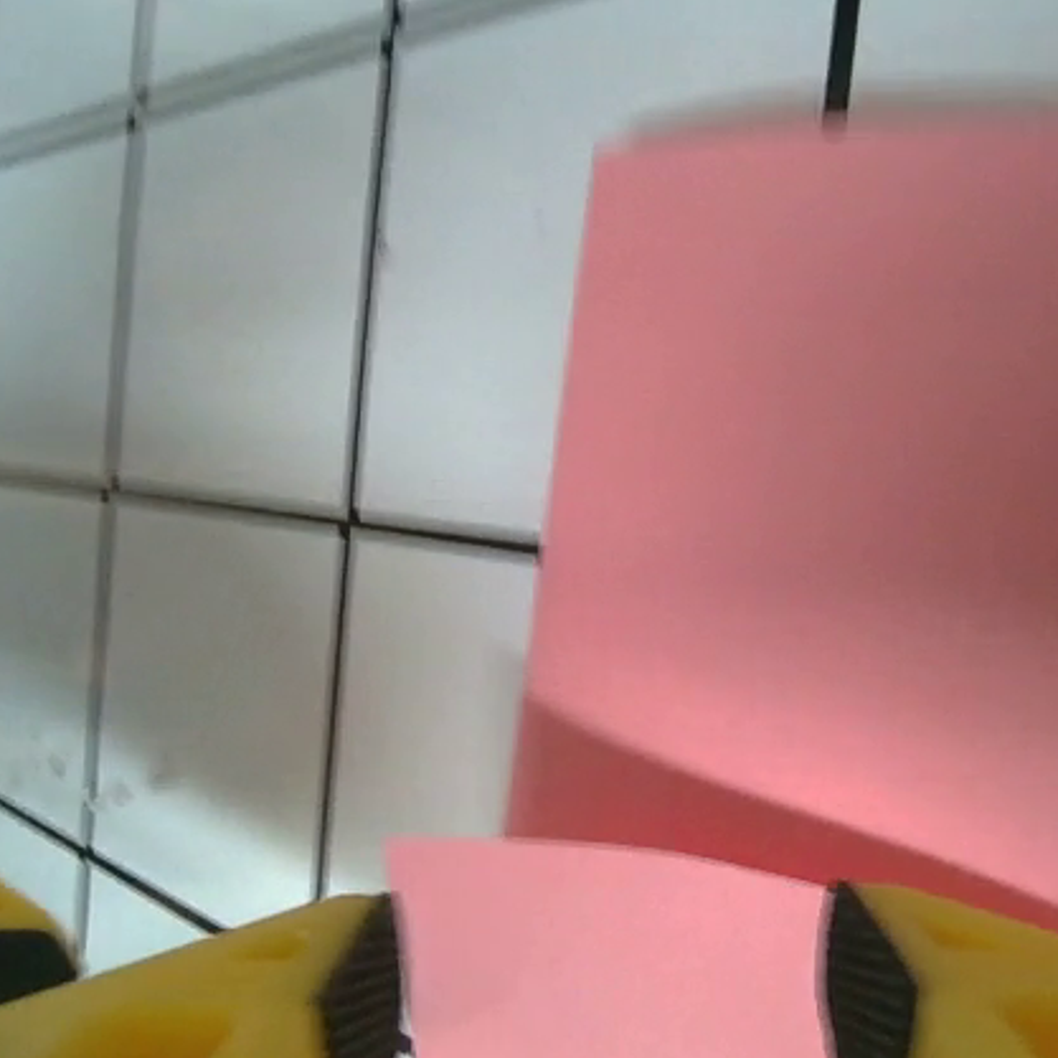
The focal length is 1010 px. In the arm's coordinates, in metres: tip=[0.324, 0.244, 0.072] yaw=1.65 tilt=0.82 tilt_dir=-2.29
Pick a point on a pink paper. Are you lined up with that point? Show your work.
Pink paper: at (924, 384)
Where the gripper would land if lowered straight down: (872, 842)
Gap right in the picture ≈ 0.011 m
Gap up in the picture ≈ 0.063 m
Picture right, in the arm's axes = (cos(yaw), sin(yaw)) = (cos(1.65), sin(1.65)) = (-0.079, 0.997)
Picture up, in the arm's axes = (-sin(yaw), cos(yaw)) = (-0.997, -0.079)
Move = gap right × picture right + gap up × picture up = 0.011 × (-0.079, 0.997) + 0.063 × (-0.997, -0.079) = (-0.064, 0.006) m
New position = tip + move = (0.324, 0.244) + (-0.064, 0.006) = (0.260, 0.250) m
Distance to move = √((-0.064)² + 0.006²) = 0.064 m
Lined up (within 0.02 m)? 0.064 ≥ 0.02, so no
